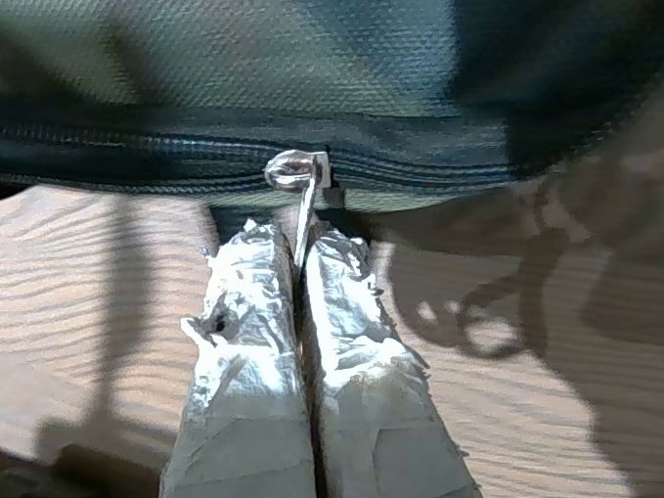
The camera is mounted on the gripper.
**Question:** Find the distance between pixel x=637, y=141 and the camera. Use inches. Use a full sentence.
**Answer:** The camera is separated from pixel x=637, y=141 by 10.9 in.

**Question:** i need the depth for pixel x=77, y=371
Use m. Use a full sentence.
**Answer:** Pixel x=77, y=371 is at a depth of 0.367 m.

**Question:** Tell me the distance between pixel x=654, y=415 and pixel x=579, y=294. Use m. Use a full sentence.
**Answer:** The straight-line distance between pixel x=654, y=415 and pixel x=579, y=294 is 0.067 m.

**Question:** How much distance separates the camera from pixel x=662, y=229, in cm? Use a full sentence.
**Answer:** From where the picture was taken, pixel x=662, y=229 is about 28.4 cm away.

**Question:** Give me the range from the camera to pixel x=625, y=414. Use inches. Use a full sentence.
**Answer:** Pixel x=625, y=414 sits 12.2 in from the camera.

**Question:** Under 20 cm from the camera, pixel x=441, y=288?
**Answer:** No

